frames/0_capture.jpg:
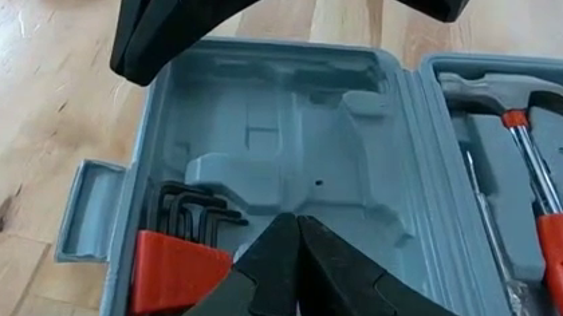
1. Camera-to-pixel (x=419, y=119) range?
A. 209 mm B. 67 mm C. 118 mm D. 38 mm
A.
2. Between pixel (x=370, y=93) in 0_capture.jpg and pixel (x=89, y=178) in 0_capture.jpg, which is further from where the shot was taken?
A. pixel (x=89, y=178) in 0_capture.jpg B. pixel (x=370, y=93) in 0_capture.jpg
B.
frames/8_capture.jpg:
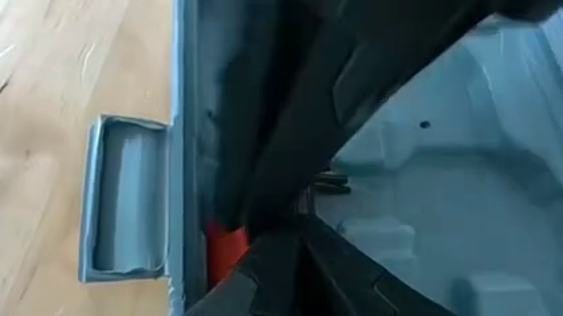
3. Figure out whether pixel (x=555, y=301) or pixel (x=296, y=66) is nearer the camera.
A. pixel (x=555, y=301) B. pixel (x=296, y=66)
B.
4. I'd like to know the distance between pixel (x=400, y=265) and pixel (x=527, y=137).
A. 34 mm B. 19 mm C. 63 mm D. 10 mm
C.
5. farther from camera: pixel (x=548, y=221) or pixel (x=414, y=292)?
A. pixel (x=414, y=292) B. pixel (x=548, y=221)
B.
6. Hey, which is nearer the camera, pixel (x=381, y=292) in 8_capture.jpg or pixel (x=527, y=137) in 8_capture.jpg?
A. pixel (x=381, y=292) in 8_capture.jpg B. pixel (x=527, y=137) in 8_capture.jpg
A.
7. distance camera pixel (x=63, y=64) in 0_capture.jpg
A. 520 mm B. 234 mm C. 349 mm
B.
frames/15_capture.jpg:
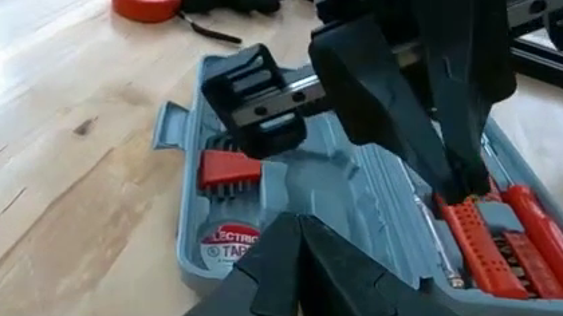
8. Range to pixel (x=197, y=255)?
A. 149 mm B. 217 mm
B.
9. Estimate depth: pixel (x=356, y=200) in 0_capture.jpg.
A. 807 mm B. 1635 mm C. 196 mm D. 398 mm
C.
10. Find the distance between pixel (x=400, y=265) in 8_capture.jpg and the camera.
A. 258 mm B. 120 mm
B.
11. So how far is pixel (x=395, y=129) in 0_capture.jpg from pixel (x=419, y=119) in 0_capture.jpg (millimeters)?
12 mm
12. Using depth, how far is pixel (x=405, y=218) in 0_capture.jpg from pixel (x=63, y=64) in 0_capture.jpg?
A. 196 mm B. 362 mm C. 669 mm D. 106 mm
A.
